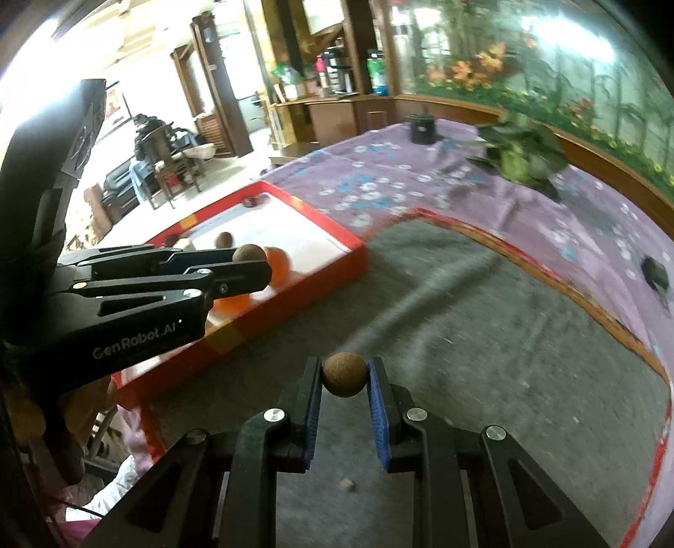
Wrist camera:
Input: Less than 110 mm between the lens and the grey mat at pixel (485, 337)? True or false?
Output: False.
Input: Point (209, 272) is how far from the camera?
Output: 109 mm.
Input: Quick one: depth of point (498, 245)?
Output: 219 mm.
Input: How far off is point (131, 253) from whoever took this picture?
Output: 117 mm.
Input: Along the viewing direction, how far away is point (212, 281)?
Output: 110 mm.
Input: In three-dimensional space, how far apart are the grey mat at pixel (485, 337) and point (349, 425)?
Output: 118 mm.
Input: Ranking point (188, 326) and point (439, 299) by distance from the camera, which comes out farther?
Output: Point (439, 299).
